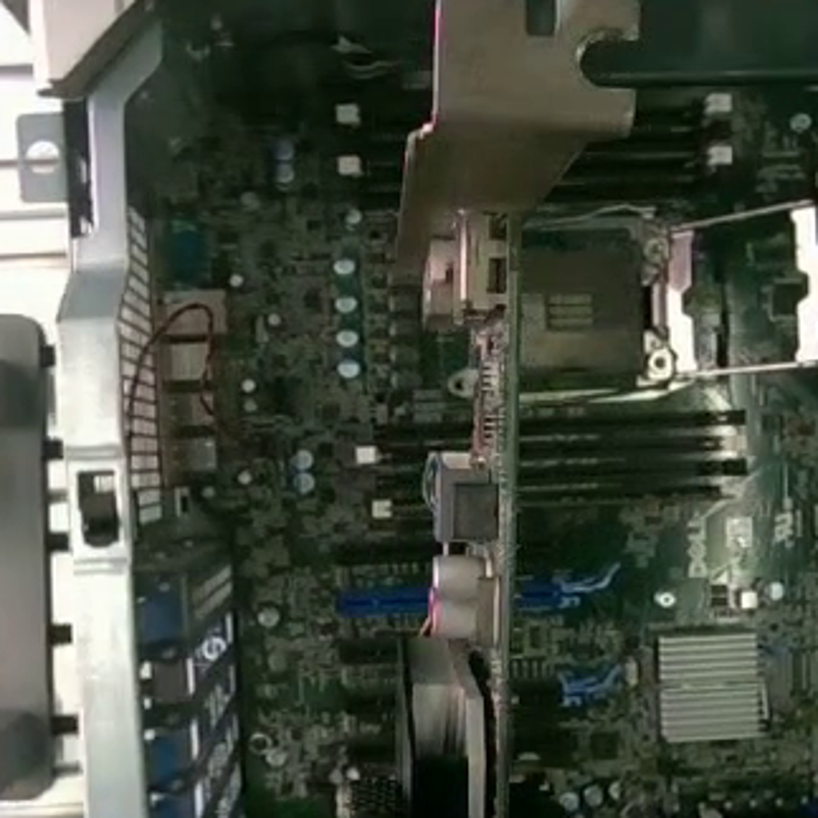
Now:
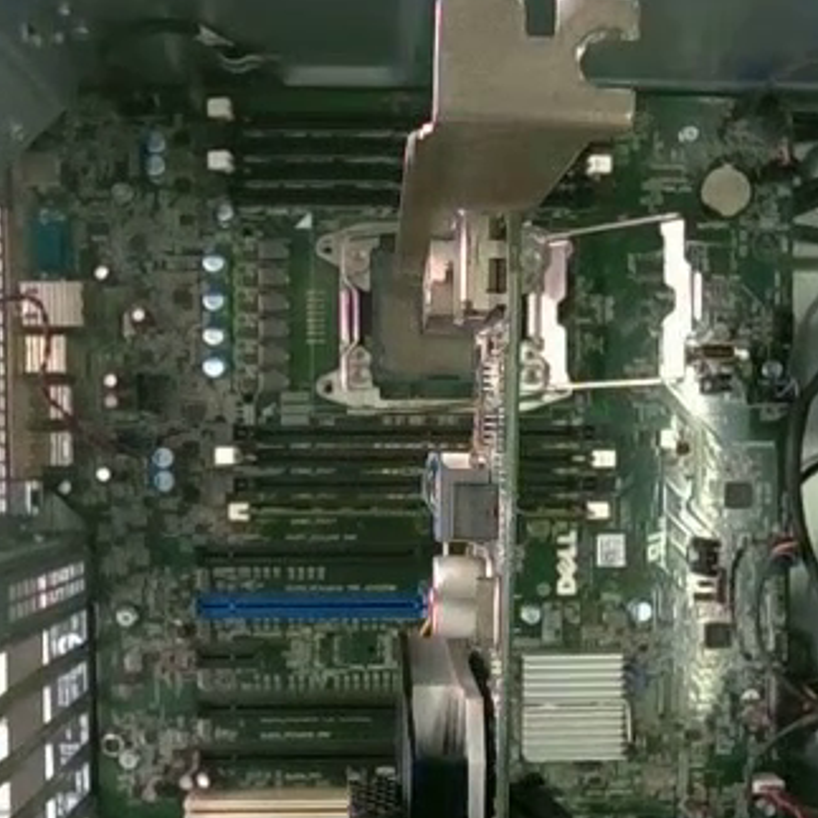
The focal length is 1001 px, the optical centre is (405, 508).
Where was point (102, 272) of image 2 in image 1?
[237, 279]
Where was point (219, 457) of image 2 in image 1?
[360, 456]
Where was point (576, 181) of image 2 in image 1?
[695, 172]
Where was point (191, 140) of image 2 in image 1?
[315, 147]
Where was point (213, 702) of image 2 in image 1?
[357, 698]
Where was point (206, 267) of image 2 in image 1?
[337, 270]
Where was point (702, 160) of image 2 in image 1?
[816, 147]
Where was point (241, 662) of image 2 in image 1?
[384, 657]
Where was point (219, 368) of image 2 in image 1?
[354, 369]
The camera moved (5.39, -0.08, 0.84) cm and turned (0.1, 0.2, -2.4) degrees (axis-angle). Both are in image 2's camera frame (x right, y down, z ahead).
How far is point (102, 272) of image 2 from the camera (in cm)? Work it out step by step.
In image 1: (237, 279)
Lens distortion: small
Without the rotation = (237, 279) rotated by (-0.1, -0.2, 2.4) degrees = (243, 274)
Disparity in x = 243 - 102 = 141 px
Pixels from centre = 243 - 405 = -162 px
Depth = (focal length * move right - pixels from centre * move ahead) / disparity = (1001 * 5.39 - (-162) * 0.84) / 141 = (5395.39 - (-136.08)) / 141 = 5531.47 / 141 = 39.2 cm
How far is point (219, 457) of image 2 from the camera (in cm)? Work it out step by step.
In image 1: (360, 456)
Lens distortion: small
Without the rotation = (360, 456) rotated by (-0.1, -0.2, 2.4) degrees = (359, 456)
Disparity in x = 359 - 219 = 140 px
Pixels from centre = 359 - 405 = -46 px
Depth = (focal length * move right - pixels from centre * move ahead) / disparity = (1001 * 5.39 - (-46) * 0.84) / 140 = (5395.39 - (-38.64)) / 140 = 5434.03 / 140 = 38.8 cm
